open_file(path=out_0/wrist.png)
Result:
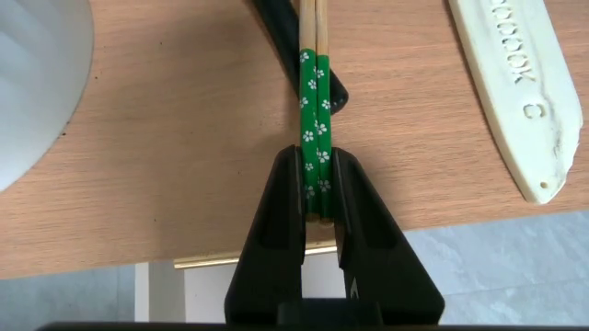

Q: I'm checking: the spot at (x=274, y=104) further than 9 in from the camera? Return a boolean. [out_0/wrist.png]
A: False
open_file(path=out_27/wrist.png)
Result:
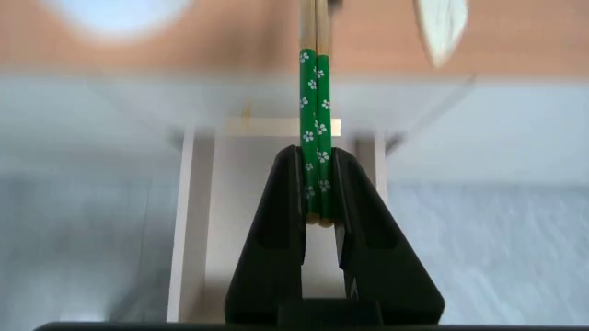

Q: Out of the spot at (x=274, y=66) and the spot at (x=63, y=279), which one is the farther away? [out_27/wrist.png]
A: The spot at (x=63, y=279).
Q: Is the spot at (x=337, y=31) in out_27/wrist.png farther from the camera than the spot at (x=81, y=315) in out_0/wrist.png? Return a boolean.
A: False
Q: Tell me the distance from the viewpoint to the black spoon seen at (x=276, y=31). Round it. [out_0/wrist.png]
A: 6 in.
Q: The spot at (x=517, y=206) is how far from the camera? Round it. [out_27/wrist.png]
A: 37 in.
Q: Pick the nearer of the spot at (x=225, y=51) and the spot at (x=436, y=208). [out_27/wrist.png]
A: The spot at (x=225, y=51).
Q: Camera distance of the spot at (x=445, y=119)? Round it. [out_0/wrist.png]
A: 6 in.
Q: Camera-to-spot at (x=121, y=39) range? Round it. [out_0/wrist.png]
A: 7 in.
